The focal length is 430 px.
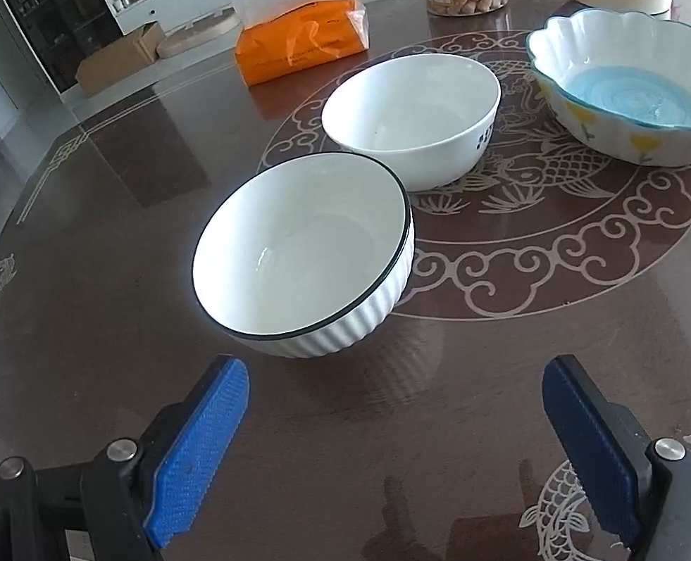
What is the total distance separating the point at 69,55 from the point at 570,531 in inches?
146.01

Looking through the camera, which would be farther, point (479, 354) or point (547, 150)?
point (547, 150)

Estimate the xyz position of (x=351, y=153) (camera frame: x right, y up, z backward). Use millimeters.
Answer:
(2, 71, -234)

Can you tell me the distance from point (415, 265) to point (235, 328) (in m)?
0.109

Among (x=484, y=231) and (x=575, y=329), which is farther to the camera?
(x=484, y=231)

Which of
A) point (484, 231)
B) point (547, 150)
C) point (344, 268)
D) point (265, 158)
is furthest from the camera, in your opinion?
point (265, 158)

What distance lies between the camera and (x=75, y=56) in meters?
2.517

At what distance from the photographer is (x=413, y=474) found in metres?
0.183

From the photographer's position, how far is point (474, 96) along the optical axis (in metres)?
0.257

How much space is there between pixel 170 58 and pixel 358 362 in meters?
2.718

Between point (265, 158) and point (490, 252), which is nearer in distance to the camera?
point (490, 252)

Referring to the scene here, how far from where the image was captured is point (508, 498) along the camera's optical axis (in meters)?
0.162

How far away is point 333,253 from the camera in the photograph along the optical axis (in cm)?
23.3

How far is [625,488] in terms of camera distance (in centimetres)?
6.1

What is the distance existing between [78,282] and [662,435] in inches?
17.47

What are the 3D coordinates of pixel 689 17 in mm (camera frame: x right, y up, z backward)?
(404, 308, -320)

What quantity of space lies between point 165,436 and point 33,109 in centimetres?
404.7

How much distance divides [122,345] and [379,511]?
8.45 inches

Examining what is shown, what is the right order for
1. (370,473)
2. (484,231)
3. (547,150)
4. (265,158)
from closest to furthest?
(370,473) < (484,231) < (547,150) < (265,158)

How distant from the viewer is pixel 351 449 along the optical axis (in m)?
0.199

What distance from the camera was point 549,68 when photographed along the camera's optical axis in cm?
26.5

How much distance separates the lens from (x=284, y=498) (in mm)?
194

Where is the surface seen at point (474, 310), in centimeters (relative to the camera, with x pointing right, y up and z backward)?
(6.7, -1.6, -22.0)
